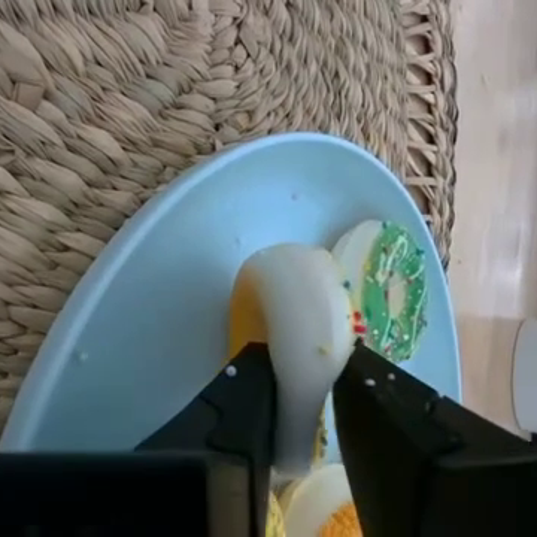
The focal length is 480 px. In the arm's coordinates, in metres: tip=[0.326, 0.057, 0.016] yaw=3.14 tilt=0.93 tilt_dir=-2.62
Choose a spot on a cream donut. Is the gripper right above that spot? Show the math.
Cream donut: at (291, 311)
Spot straight below the gripper: (232, 348)
Gap right in the image ≈ -0.019 m (as if seen from straight overhead; perspective puts the point's pixel right of the landing spot)
Gap up in the image ≈ 0.011 m
Image right, in the arm's axes = (cos(yaw), sin(yaw)) = (cos(3.14), sin(3.14)) = (-1.000, 0.002)
Image up, in the arm's axes = (-sin(yaw), cos(yaw)) = (-0.002, -1.000)
Move = gap right · image right + gap up · image up = -0.019 · (-1.000, 0.002) + 0.011 · (-0.002, -1.000) = (0.019, -0.011) m
New position = tip + move = (0.326, 0.057) + (0.019, -0.011) = (0.345, 0.046) m
Length of the move = √(0.019² + (-0.011)²) = 0.022 m
Lined up (within 0.02 m)? 0.022 ≥ 0.02, so no
